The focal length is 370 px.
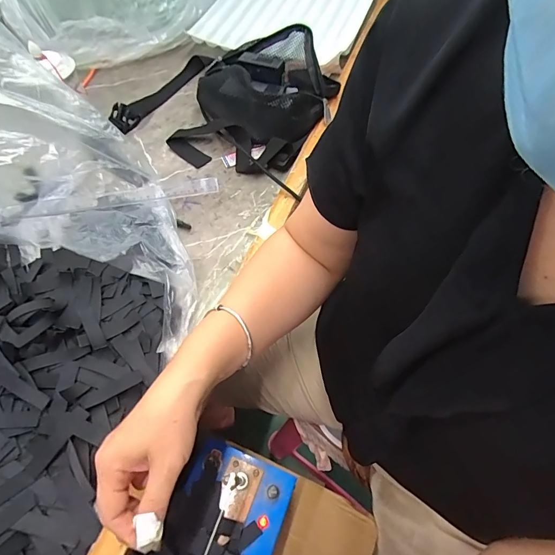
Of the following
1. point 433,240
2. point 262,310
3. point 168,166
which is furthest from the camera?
point 168,166

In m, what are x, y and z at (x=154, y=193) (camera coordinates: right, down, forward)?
(-0.183, -0.124, 0.552)

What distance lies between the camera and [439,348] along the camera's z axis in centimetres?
23.4

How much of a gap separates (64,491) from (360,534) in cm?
37.8

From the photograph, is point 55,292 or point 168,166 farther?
point 168,166

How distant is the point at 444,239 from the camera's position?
226mm

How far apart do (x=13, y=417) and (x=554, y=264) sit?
471 millimetres

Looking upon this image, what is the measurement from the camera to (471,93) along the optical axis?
200 millimetres

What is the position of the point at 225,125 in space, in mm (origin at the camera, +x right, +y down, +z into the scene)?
(-85, -248, 607)

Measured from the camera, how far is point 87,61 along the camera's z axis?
0.718 metres

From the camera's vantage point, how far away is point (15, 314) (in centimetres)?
42.1

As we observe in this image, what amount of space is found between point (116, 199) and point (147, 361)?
0.263 m

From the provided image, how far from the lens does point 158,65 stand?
0.758 meters

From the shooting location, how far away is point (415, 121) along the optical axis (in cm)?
22.1

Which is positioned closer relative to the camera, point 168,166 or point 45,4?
point 168,166

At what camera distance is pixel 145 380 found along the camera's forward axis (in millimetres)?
397

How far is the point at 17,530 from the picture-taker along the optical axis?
12.97 inches

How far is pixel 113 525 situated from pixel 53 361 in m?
0.204

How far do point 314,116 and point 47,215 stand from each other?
431mm

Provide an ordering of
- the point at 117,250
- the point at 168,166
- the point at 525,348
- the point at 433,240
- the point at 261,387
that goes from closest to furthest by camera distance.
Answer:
the point at 525,348
the point at 433,240
the point at 117,250
the point at 261,387
the point at 168,166

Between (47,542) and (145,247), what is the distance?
306 millimetres

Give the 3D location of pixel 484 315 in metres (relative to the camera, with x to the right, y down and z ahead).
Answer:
(0.118, 0.022, 0.213)

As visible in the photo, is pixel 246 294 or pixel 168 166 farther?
pixel 168 166
